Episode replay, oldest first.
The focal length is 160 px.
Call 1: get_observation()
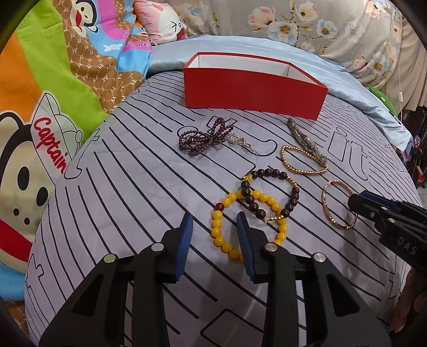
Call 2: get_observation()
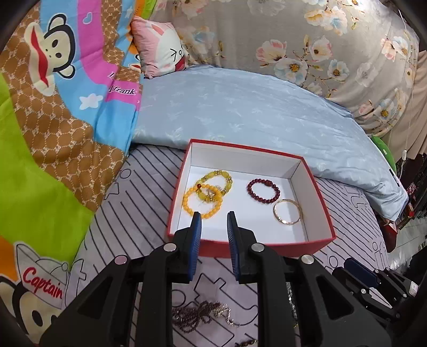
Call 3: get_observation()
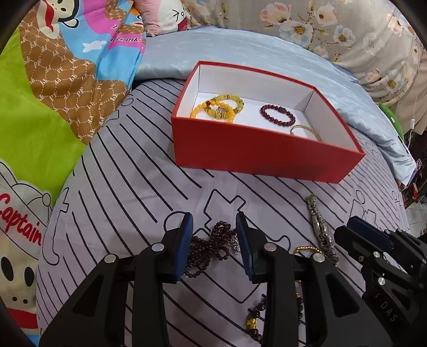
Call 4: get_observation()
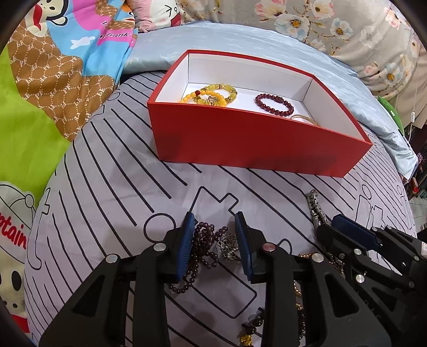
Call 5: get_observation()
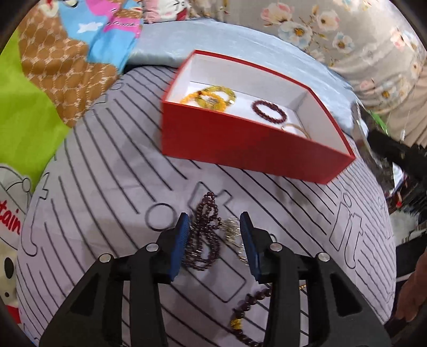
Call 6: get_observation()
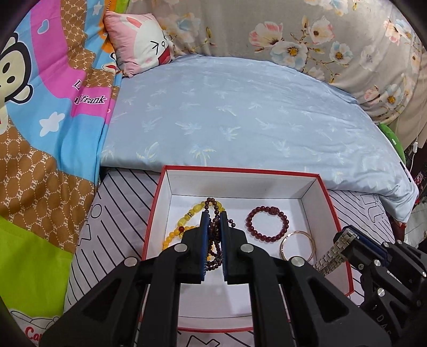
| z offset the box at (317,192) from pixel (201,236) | 12 centimetres. |
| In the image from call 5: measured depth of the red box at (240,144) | 15 centimetres. |
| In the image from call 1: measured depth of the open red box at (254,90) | 21 centimetres. |
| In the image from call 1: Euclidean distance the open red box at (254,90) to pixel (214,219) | 19 centimetres. |
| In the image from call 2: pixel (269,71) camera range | 86 centimetres. |
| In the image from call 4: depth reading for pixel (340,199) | 15 centimetres. |
